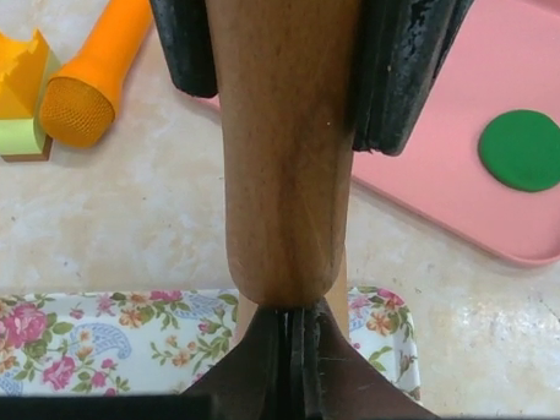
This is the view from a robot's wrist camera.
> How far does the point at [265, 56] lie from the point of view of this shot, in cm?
I'd say 7.9 centimetres.
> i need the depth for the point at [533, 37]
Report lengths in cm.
I'd say 40.1 centimetres.
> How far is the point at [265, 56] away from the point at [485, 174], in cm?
approx 30.6 centimetres
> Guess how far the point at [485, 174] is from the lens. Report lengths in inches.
About 13.8 inches.
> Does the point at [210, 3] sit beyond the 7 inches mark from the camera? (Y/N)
N
